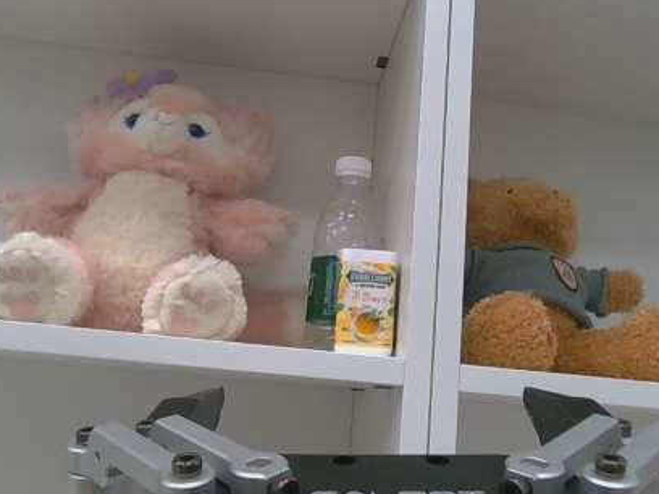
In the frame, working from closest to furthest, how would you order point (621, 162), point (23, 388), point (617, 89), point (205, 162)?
point (205, 162), point (23, 388), point (617, 89), point (621, 162)

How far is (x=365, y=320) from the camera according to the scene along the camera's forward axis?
1.497 feet

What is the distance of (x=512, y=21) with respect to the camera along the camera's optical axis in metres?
0.59

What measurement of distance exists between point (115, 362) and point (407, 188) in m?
0.24

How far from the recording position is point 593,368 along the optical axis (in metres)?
0.51

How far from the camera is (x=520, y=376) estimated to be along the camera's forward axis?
16.78 inches

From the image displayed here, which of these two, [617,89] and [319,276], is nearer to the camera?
[319,276]

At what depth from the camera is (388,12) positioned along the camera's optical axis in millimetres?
592

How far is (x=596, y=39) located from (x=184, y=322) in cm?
46.4

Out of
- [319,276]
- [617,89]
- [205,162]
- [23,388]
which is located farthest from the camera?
[617,89]

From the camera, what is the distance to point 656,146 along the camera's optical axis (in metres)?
0.75

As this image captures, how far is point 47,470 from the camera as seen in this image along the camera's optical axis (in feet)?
1.98

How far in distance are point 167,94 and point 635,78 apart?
476mm

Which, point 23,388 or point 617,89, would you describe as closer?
point 23,388

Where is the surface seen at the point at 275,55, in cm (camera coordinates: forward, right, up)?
(68.4, -5.8, 20.6)

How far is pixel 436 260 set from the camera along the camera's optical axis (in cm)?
44.2

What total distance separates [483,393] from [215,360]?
17.9cm

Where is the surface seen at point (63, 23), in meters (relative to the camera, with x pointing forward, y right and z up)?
(0.656, -0.273, 0.230)

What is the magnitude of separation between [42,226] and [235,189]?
0.17 metres

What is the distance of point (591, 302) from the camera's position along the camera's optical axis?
1.951 ft

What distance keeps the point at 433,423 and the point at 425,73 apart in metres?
0.25

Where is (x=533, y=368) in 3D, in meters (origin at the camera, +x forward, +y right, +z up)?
(0.447, 0.146, -0.087)

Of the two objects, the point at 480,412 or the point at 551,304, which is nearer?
the point at 551,304
